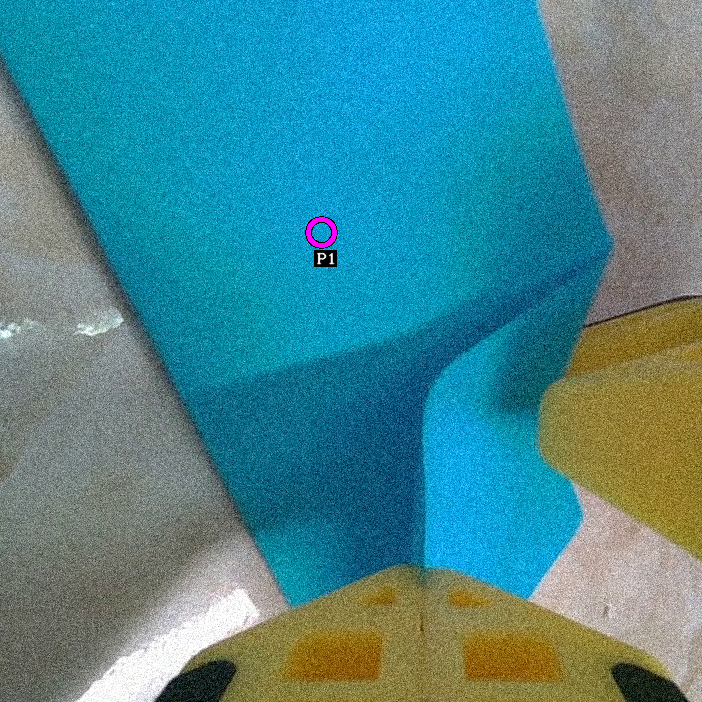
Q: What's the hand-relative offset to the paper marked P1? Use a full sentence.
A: The three-part move needed to put the fingertips on the paper marked P1 is 1.9 cm to the left, 4.7 cm up and 4.2 cm forward.
